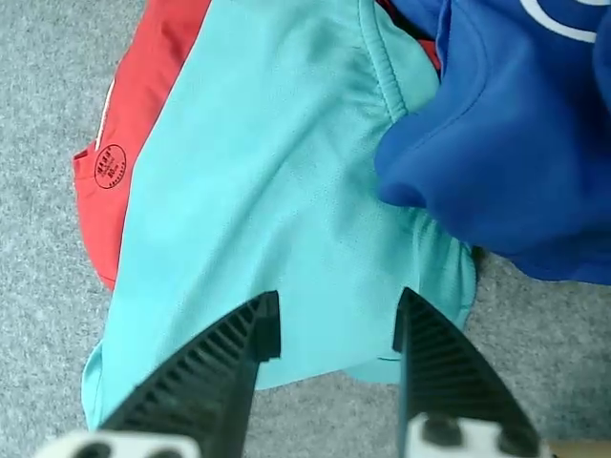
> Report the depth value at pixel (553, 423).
Roughly 0.213 metres.
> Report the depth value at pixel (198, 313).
Roughly 0.206 metres.
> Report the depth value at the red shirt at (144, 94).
Roughly 0.238 metres.
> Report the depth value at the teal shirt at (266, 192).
Roughly 0.194 metres.
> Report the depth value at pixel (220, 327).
Roughly 0.111 metres.
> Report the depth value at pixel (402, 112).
Roughly 0.186 metres.
